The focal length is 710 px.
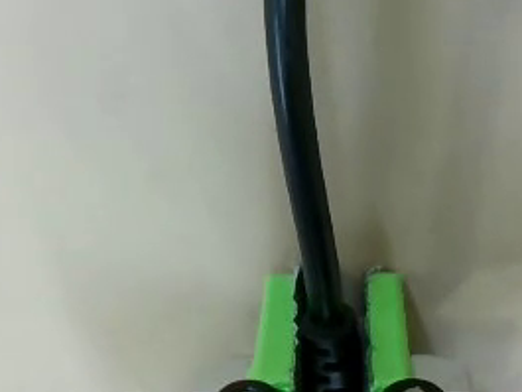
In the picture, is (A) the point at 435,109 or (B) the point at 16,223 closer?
(A) the point at 435,109

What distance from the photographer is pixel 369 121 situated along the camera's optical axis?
5.79 inches

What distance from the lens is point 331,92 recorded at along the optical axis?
146 mm

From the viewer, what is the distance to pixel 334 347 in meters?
0.134

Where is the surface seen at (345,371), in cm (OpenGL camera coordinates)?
(1.6, -3.4, -13.4)

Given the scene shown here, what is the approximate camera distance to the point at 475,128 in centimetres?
14.4

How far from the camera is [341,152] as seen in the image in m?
0.150

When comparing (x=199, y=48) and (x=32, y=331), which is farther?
(x=32, y=331)

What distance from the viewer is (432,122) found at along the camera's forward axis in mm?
145

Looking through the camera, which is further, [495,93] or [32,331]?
[32,331]

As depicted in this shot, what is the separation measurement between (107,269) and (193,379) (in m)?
0.035

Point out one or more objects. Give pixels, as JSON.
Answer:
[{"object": "cable", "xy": [288, 30]}]

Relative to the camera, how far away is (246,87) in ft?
0.488

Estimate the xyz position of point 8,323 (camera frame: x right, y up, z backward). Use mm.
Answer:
(-66, -34, -178)

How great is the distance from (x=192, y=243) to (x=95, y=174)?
0.027m

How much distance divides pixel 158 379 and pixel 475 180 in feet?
0.301

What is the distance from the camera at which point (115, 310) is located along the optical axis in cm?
17.2

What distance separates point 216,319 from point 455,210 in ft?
0.202
